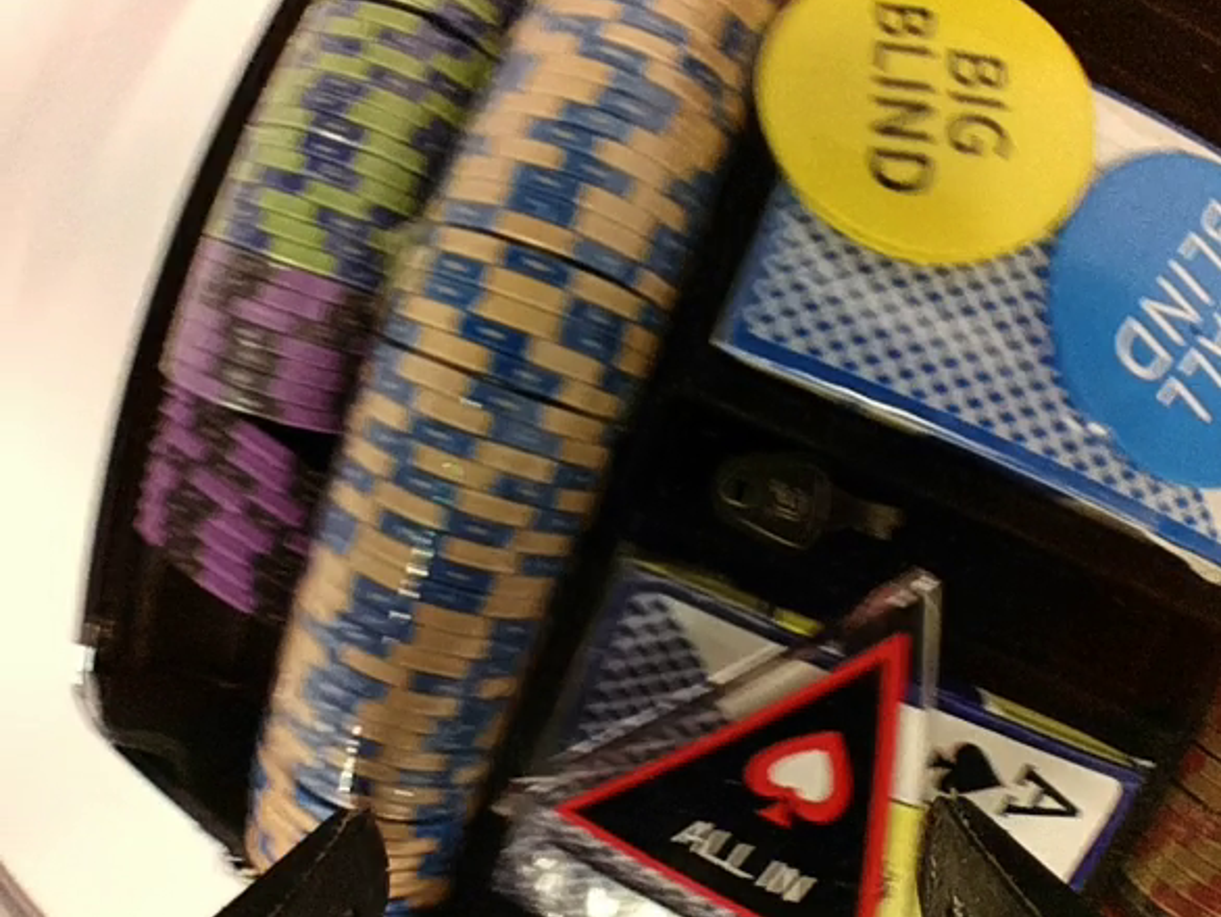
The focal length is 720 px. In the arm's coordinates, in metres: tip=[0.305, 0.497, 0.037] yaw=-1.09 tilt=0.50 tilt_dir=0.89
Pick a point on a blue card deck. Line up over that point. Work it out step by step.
Blue card deck: pixel (667, 645)
Where the gripper would land: (659, 828)
Gap right in the image ≈ 0.002 m
Gap up in the image ≈ 0.029 m
Image right, in the arm's axes = (cos(yaw), sin(yaw)) = (cos(-1.09), sin(-1.09)) = (0.462, -0.887)
Image up, in the arm's axes = (-sin(yaw), cos(yaw)) = (0.887, 0.462)
Move = gap right * image right + gap up * image up = 0.002 * (0.462, -0.887) + 0.029 * (0.887, 0.462) = (0.027, 0.012) m
Goal = tip + move = (0.305, 0.497) + (0.027, 0.012) = (0.332, 0.509) m
Distance to move = sqrt(0.027^2 + 0.012^2) = 0.030 m
Lined up to begin with (within 0.02 m)? 0.030 >= 0.02, so no
